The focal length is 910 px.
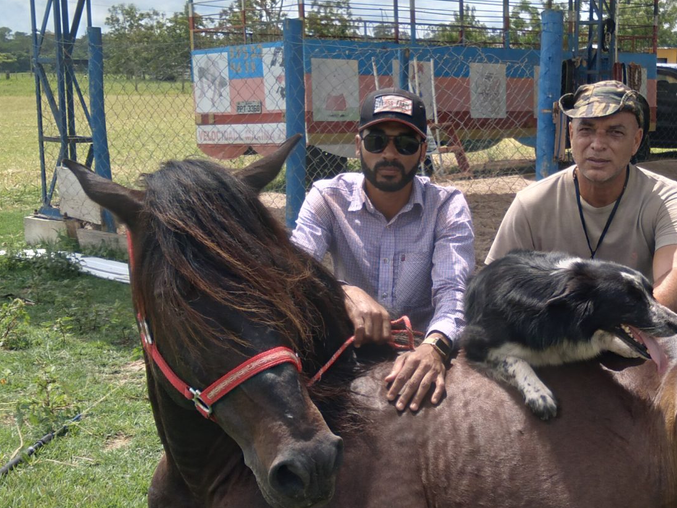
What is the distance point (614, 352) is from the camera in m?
2.86

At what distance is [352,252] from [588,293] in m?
1.31

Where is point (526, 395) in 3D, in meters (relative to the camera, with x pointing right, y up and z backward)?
(0.60, -0.45, -2.83)

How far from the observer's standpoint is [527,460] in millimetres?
2772

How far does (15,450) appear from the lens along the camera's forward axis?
15.3 ft

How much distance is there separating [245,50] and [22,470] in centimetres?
778

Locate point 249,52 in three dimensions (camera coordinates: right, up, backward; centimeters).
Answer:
(-100, 237, -1139)

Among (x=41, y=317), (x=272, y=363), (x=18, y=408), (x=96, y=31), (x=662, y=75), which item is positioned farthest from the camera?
(x=662, y=75)

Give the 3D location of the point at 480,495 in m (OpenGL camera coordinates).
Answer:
(0.44, -0.74, -2.75)

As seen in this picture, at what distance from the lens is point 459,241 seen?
374 centimetres

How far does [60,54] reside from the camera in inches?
402

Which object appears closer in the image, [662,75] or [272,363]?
[272,363]

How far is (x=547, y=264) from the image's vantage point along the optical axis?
2.94 meters

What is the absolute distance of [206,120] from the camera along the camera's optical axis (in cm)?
1209

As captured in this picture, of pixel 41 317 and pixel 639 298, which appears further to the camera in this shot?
pixel 41 317

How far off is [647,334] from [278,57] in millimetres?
8585

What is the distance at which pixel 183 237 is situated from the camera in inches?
94.8

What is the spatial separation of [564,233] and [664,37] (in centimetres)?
4105

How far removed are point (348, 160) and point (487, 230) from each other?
8.91ft

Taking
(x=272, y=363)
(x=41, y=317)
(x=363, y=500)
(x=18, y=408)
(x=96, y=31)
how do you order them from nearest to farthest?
1. (x=272, y=363)
2. (x=363, y=500)
3. (x=18, y=408)
4. (x=41, y=317)
5. (x=96, y=31)

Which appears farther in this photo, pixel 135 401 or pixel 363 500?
pixel 135 401

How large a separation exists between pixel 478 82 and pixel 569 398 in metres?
11.0

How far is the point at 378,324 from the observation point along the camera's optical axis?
3087 millimetres
